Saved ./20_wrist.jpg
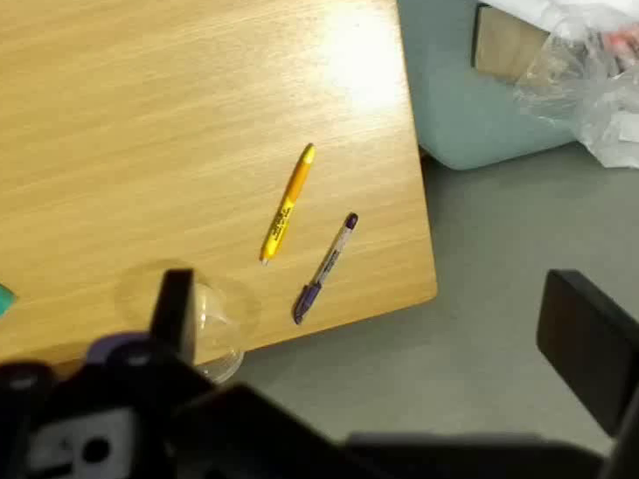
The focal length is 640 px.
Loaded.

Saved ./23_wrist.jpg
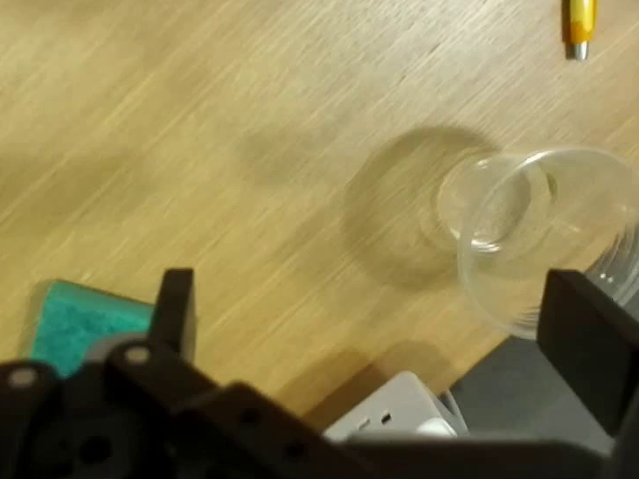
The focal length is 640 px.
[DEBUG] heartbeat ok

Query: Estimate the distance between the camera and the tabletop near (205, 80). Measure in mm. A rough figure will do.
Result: 321 millimeters
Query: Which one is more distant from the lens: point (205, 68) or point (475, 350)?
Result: point (475, 350)
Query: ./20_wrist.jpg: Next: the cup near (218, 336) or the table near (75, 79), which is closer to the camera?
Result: the table
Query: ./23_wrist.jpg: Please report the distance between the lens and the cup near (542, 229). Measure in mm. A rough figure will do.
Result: 403 millimeters
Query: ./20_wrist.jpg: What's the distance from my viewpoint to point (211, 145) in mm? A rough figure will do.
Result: 586 millimeters
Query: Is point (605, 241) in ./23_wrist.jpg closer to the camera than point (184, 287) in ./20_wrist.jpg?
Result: no
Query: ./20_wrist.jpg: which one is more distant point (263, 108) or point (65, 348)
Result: point (65, 348)
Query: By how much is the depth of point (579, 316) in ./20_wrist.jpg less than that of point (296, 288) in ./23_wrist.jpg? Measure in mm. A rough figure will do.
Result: 232 millimeters
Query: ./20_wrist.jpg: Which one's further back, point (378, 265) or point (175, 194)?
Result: point (378, 265)
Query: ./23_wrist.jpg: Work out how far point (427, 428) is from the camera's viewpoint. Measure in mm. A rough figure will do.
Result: 378 millimeters
